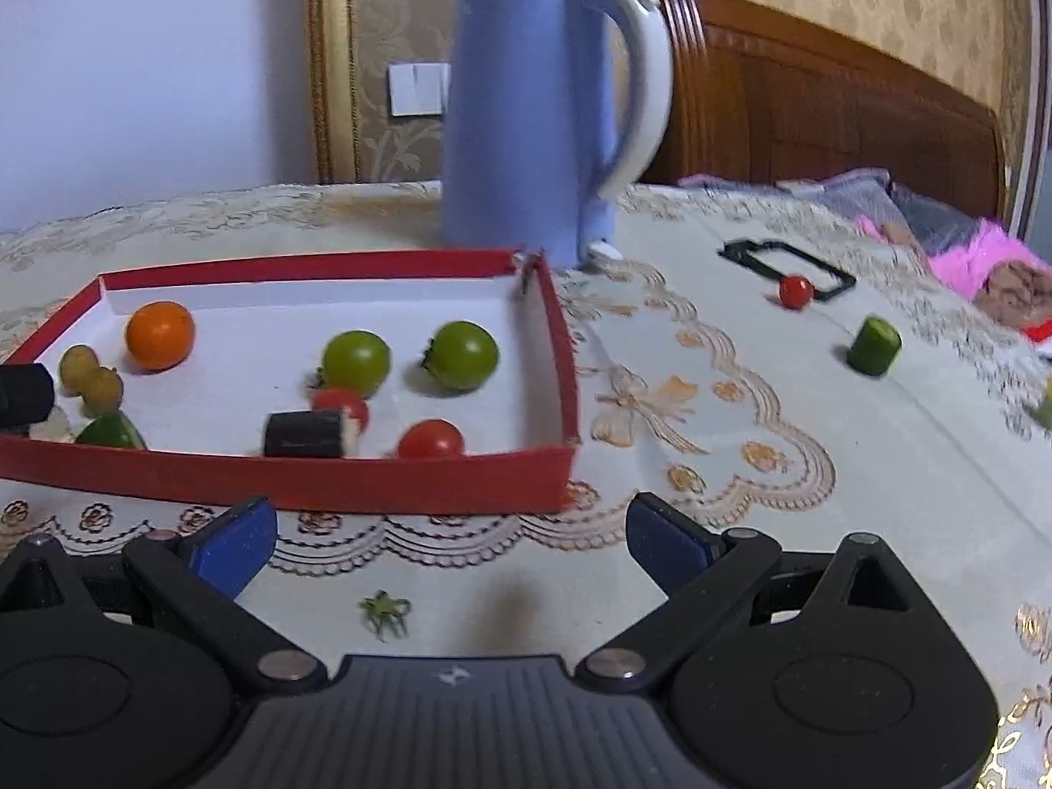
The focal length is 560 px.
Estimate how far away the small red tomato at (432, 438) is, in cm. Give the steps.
True span ≈ 2.4 cm
Opposite edges: (400, 440), (462, 437)
Span in pixels = √((462 - 400)² + (440 - 437)²) = 62 px
Depth = focal length × true span / span in pixels = 560 × 2.4 / 62 = 21.7 cm
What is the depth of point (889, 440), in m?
0.23
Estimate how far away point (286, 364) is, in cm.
30.3
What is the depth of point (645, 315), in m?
0.35
